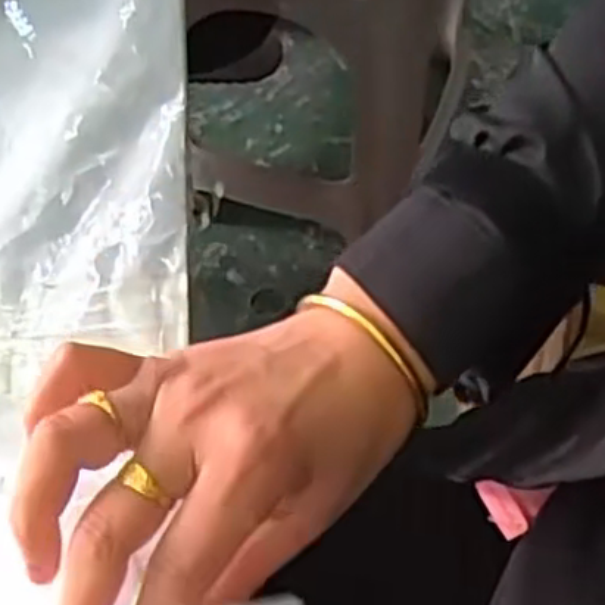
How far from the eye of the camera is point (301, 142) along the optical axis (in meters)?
1.33

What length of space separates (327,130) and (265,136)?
0.275 feet

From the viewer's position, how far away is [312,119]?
4.434ft

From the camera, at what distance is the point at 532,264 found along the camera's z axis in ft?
1.14

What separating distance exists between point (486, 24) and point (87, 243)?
1144 mm

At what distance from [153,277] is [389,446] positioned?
0.14m

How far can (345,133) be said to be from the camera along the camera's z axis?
132.9cm

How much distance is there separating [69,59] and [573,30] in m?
0.23

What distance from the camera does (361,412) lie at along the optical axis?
327mm

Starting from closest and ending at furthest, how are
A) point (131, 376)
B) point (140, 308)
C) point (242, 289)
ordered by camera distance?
1. point (131, 376)
2. point (140, 308)
3. point (242, 289)

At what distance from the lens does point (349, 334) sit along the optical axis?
340 millimetres

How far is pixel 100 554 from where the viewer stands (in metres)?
0.29

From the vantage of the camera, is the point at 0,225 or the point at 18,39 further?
the point at 18,39

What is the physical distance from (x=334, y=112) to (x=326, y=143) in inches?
2.38

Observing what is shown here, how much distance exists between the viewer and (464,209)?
351 millimetres

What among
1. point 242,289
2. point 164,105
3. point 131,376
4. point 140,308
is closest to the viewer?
point 131,376

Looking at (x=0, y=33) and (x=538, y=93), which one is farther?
(x=0, y=33)

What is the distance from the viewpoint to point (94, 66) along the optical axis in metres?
0.46

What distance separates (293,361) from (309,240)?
0.93m

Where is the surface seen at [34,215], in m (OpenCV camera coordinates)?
(-0.119, -0.039, 0.425)

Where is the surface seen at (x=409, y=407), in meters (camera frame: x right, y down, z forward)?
(0.037, 0.036, 0.341)

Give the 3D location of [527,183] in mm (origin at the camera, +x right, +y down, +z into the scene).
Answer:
(78, -41, 352)

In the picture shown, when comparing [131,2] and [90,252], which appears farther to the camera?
[131,2]
